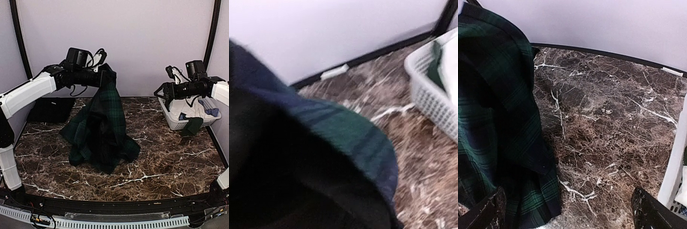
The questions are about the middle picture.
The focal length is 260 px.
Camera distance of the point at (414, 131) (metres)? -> 0.497
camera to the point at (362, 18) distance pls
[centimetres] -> 50.9
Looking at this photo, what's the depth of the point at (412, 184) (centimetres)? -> 42.9
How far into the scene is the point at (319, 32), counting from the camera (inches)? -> 18.5
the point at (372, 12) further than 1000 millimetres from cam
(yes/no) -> no
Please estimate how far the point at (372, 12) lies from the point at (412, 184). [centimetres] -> 35.5
